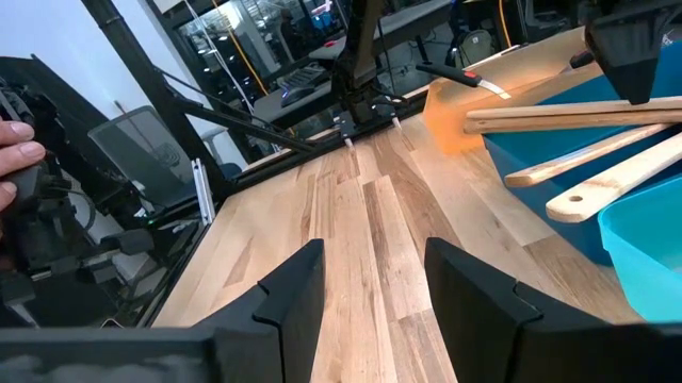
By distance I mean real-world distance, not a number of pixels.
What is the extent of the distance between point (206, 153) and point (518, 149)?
0.633 meters

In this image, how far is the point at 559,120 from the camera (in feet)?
1.071

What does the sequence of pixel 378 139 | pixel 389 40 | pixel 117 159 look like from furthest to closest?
pixel 117 159 > pixel 389 40 > pixel 378 139

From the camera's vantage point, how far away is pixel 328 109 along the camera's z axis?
114.7 cm

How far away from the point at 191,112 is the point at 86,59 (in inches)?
132.40

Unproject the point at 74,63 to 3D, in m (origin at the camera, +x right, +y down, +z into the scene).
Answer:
(-2.505, -1.161, 3.095)

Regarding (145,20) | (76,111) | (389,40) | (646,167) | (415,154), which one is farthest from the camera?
(145,20)

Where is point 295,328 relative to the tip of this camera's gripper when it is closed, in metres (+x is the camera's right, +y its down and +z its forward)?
(-0.021, 0.008, -0.042)

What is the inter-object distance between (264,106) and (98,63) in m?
2.818

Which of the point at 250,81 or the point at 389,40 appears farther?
the point at 250,81

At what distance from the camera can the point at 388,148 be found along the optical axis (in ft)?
2.095

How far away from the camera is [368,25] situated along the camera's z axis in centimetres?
59.1

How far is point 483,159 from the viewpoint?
46.3 cm

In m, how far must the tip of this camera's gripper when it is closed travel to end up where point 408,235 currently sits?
0.287

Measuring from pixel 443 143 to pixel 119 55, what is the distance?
2.076 feet

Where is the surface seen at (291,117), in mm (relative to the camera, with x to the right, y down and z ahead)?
(-194, -244, 1144)

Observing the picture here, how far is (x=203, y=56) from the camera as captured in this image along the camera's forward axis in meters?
3.566

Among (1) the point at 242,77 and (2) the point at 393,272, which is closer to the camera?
(2) the point at 393,272

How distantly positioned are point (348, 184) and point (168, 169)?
2597 mm

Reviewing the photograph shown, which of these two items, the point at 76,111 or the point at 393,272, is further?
the point at 76,111

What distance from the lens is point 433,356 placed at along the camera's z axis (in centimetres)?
24.9

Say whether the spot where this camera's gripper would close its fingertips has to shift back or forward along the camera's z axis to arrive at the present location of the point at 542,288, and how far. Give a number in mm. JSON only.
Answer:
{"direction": "forward", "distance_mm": 150}

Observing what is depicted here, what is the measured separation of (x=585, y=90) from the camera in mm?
370

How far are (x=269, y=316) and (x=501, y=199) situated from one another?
36.1 centimetres

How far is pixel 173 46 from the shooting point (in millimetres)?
3487

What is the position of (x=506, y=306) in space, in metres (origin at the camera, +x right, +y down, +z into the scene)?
(0.029, 0.022, 0.064)

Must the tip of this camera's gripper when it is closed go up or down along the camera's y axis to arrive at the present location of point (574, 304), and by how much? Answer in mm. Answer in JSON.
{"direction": "down", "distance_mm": 61}
